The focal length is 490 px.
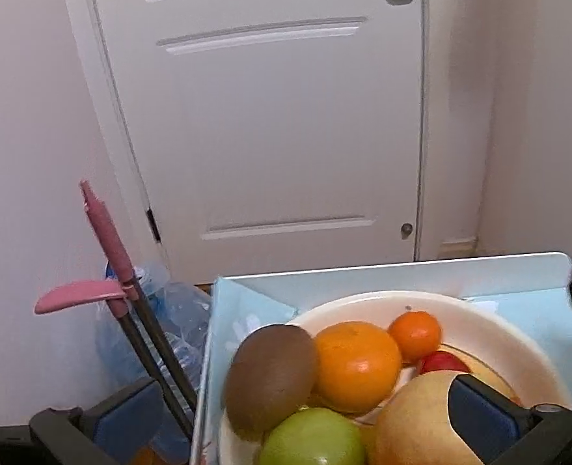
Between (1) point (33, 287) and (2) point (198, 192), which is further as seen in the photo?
(2) point (198, 192)

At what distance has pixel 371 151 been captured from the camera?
4.087 feet

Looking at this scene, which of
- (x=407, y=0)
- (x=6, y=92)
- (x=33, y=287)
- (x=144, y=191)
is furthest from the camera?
(x=144, y=191)

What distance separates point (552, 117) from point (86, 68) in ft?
3.494

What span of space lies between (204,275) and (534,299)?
1.247m

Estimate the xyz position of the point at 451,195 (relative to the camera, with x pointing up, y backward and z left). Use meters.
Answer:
(0.109, -1.322, -0.468)

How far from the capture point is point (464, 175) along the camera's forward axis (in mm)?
1284

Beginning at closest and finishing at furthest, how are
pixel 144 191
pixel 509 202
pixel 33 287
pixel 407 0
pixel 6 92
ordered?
1. pixel 6 92
2. pixel 33 287
3. pixel 407 0
4. pixel 509 202
5. pixel 144 191

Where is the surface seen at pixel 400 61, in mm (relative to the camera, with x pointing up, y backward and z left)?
(415, -1095, -270)

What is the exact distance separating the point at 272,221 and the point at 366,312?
3.517 ft

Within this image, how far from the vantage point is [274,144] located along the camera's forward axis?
4.065 ft

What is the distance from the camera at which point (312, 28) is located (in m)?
1.054

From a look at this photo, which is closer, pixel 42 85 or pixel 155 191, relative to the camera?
pixel 42 85

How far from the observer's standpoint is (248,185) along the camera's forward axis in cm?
131.0

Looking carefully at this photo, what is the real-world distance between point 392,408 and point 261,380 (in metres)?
0.068

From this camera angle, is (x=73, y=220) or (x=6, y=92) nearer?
(x=6, y=92)

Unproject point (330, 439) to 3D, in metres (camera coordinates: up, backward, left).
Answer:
(-0.099, -0.217, -0.021)

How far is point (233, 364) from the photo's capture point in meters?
0.254

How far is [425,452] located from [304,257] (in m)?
1.279

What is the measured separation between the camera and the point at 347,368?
0.849ft

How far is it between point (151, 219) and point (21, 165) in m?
0.576

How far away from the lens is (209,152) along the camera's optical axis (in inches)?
49.23

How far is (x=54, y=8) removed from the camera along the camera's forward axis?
923 millimetres
